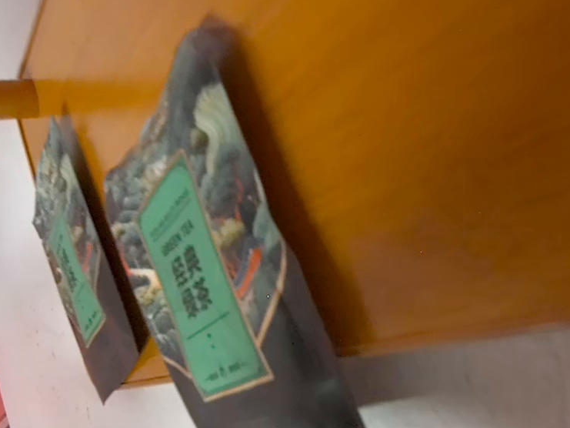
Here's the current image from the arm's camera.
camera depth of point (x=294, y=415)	109 mm
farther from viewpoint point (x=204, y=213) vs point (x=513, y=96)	Point (x=204, y=213)
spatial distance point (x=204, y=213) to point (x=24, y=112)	145 mm
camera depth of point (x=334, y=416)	100 mm
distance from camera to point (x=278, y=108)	102 mm
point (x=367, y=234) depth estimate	88 mm
